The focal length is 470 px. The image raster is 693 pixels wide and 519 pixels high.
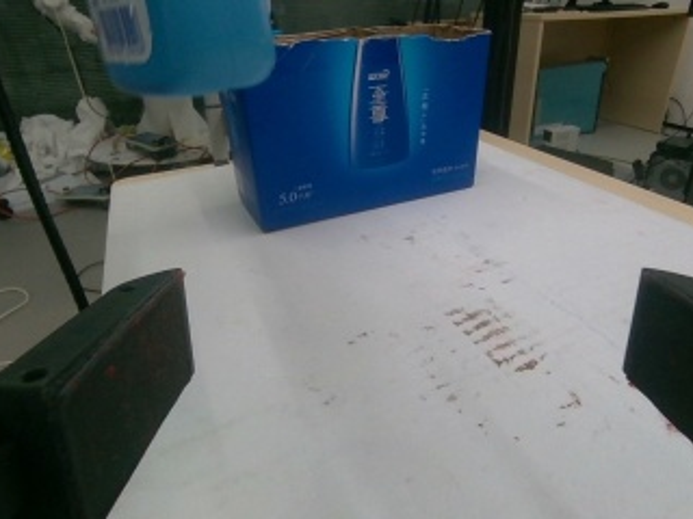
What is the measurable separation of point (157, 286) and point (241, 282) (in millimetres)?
366

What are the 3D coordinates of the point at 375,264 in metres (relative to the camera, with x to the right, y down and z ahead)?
(0.028, 0.005, 0.449)

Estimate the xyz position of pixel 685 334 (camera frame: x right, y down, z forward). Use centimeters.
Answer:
(5.9, 1.3, 7.9)

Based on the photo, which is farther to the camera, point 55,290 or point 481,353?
point 55,290

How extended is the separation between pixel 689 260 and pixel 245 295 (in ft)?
1.341

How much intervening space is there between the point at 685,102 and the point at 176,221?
2.894m

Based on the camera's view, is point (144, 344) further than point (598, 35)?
No

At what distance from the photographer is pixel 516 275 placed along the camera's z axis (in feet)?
1.359

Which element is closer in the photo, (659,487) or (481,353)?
(659,487)

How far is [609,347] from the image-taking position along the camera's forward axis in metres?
0.325

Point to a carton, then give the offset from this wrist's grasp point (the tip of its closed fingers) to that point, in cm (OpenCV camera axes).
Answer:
[373, 120], offset (1.7, -15.9, 40.3)

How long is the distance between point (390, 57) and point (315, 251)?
0.721 feet

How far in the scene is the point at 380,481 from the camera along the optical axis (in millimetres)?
250

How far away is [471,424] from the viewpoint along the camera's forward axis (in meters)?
0.276

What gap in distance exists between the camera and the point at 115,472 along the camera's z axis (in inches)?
2.72

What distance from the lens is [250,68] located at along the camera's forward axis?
24.5 cm

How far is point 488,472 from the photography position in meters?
0.248

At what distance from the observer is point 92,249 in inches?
89.41
